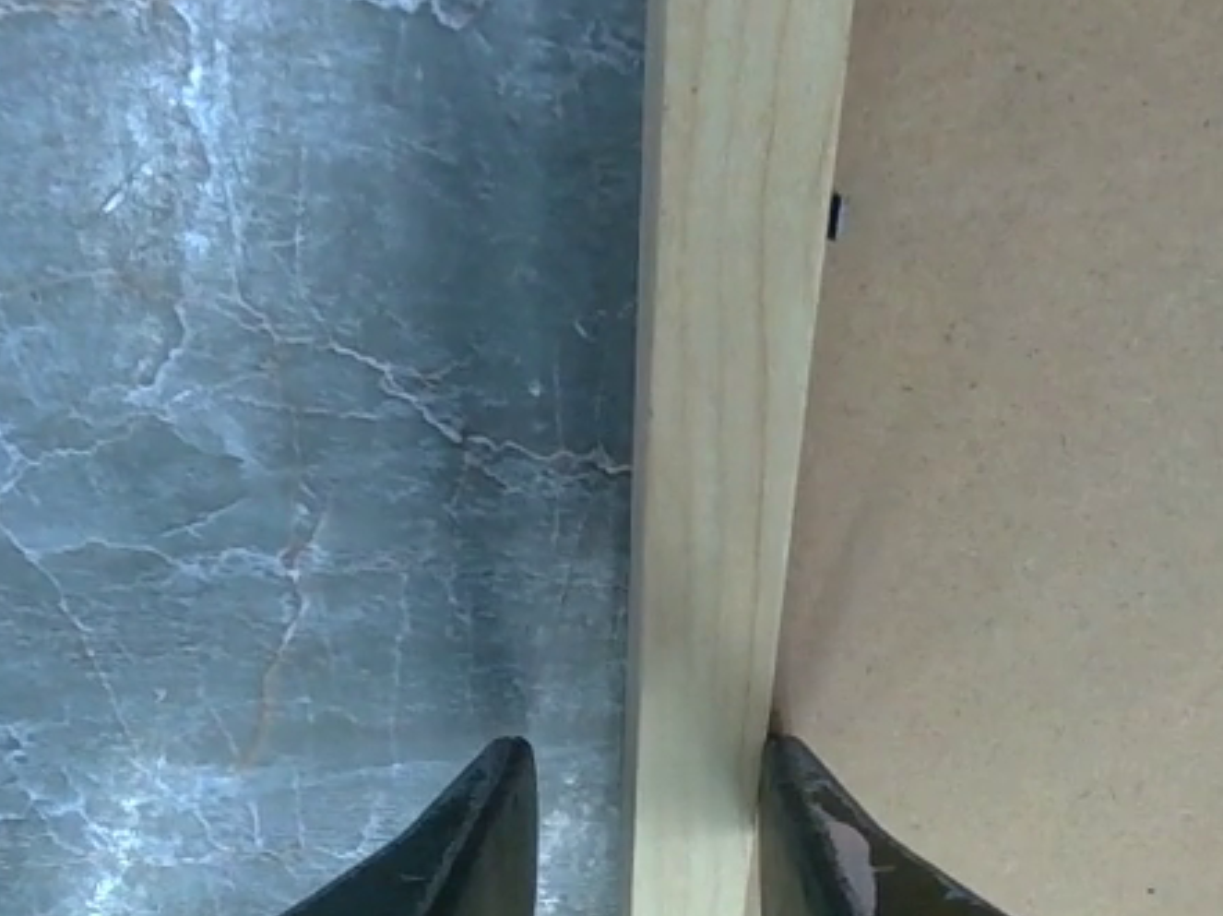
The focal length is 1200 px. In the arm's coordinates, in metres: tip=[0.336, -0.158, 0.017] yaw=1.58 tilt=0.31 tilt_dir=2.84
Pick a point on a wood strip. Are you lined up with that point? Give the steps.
Wood strip: pixel (748, 6)
Going straight down, the gripper lands at: (641, 759)
Gap right in the picture ~ 0.010 m
Gap up in the picture ~ 0.085 m
Picture right, in the arm's axes = (cos(yaw), sin(yaw)) = (cos(1.58), sin(1.58)) = (-0.009, 1.000)
Picture up, in the arm's axes = (-sin(yaw), cos(yaw)) = (-1.000, -0.009)
Move = gap right * picture right + gap up * picture up = 0.010 * (-0.009, 1.000) + 0.085 * (-1.000, -0.009) = (-0.085, 0.009) m
New position = tip + move = (0.336, -0.158) + (-0.085, 0.009) = (0.251, -0.149) m
Length of the move = sqrt((-0.085)**2 + 0.009**2) = 0.085 m
Lined up (within 0.02 m)? 0.085 >= 0.02, so no
